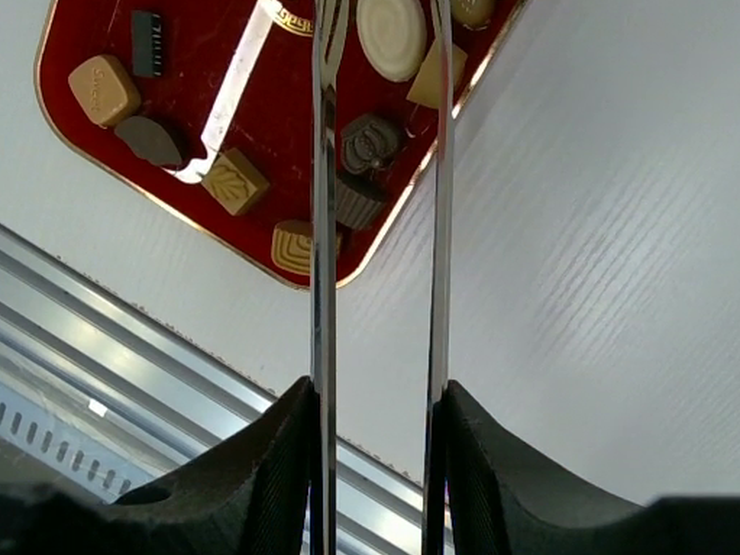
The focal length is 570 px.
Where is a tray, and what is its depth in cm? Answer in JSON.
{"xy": [207, 12], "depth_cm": 23.7}
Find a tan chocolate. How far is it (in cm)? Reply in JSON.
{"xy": [102, 84], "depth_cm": 24.6}
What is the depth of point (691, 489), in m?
0.275
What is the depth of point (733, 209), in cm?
22.9
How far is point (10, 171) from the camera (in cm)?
28.3
